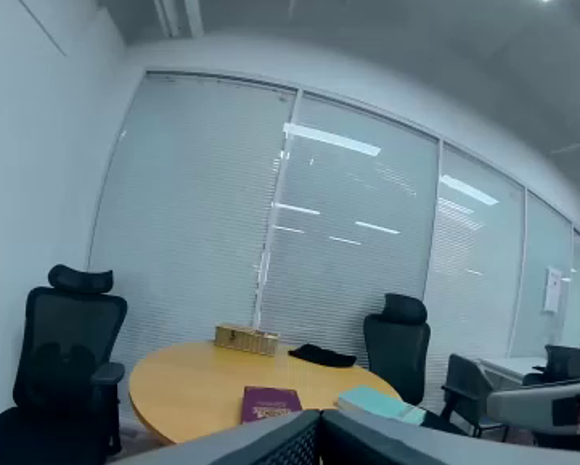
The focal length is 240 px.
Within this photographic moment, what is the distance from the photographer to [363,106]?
1584 millimetres

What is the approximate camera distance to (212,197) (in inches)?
54.46

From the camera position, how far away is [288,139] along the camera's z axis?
4.928 ft

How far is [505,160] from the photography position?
5.757 ft

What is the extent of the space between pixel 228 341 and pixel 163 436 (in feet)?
2.231

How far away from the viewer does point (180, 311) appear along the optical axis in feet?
4.100

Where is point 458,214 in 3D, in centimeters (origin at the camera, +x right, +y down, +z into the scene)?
(121.9, -18.3, 156.7)

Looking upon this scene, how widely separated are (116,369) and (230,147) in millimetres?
1253

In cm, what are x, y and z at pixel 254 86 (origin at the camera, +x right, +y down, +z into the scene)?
(-23.6, -95.6, 154.2)

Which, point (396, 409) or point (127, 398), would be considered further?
point (127, 398)

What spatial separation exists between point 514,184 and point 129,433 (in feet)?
11.602

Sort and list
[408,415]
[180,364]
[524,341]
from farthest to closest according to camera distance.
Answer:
[524,341], [180,364], [408,415]

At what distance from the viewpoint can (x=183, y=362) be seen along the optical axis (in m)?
0.755

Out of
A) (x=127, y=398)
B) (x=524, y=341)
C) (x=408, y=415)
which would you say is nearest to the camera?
(x=408, y=415)

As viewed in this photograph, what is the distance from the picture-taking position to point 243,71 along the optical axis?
1525 mm

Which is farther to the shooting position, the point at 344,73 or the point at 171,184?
the point at 344,73

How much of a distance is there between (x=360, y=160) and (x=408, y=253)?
2.214 ft

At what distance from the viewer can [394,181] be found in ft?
5.046

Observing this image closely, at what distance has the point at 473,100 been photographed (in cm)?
181.6

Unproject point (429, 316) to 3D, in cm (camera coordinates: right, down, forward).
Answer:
(93.6, 52.7, 138.9)

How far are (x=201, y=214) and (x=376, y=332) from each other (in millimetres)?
1177

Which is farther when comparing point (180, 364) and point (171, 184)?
point (171, 184)

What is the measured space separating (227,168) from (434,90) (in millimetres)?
1750
